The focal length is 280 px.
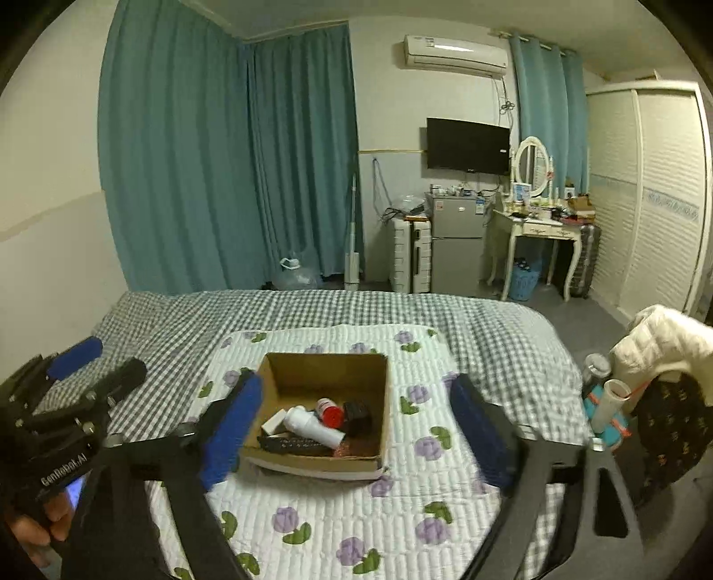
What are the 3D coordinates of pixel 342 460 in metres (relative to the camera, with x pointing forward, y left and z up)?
(0.311, 0.017, -0.206)

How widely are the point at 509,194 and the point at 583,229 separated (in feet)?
2.451

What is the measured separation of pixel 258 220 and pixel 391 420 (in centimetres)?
229.5

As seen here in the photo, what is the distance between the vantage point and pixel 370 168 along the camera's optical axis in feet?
6.892

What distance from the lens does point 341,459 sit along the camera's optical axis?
0.310m

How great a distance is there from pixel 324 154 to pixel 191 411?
2234mm

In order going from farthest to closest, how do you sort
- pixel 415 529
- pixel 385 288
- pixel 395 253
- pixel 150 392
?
pixel 385 288
pixel 395 253
pixel 150 392
pixel 415 529

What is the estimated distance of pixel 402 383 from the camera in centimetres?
52.1

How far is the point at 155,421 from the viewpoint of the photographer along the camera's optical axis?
0.378 meters

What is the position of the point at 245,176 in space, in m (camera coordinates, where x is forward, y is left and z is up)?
(2.036, 0.935, 1.044)

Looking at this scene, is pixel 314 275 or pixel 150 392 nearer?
pixel 150 392

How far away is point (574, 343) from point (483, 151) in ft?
5.428

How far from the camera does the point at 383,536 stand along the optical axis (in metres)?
0.278

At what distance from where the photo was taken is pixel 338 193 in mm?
2255

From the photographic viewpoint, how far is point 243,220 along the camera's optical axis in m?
2.033

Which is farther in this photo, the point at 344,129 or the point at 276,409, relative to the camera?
the point at 344,129

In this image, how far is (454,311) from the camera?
2.254 feet

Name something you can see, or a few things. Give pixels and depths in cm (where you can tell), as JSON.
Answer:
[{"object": "white jacket", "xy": [664, 339]}, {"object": "fridge", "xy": [457, 241], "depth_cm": 193.8}, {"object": "red-capped bottle", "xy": [331, 413], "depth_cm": 41.7}, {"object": "open cardboard box", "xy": [321, 370], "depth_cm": 48.5}, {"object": "black remote", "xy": [294, 445], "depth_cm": 34.8}, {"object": "floral quilted mat", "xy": [401, 500], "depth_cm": 32.2}]
